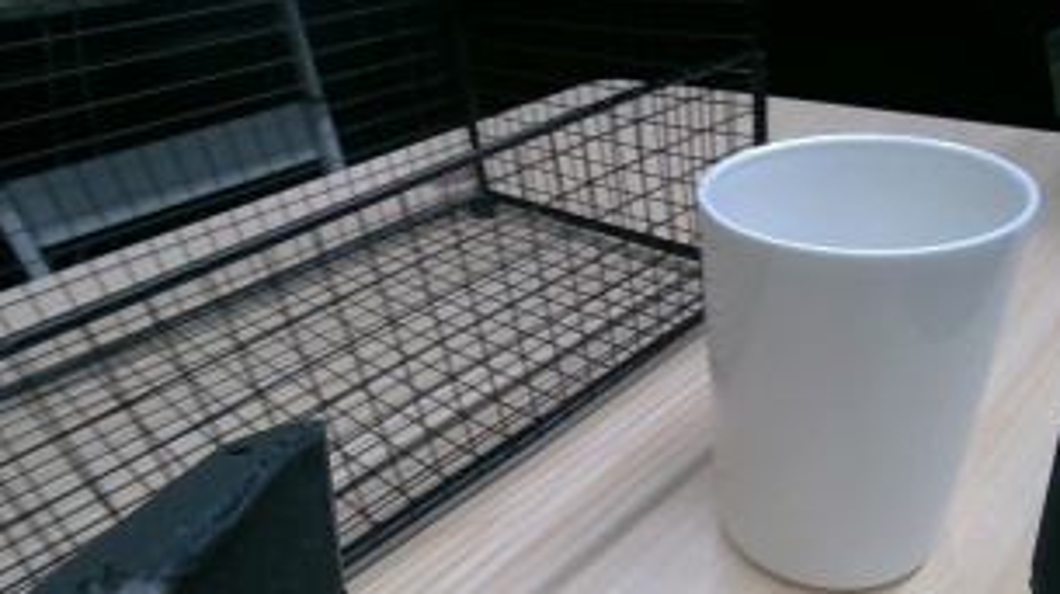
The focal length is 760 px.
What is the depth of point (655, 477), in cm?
24.5
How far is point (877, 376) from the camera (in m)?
0.157
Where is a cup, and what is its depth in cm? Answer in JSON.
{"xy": [856, 352], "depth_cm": 15.4}
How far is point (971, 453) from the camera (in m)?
0.243
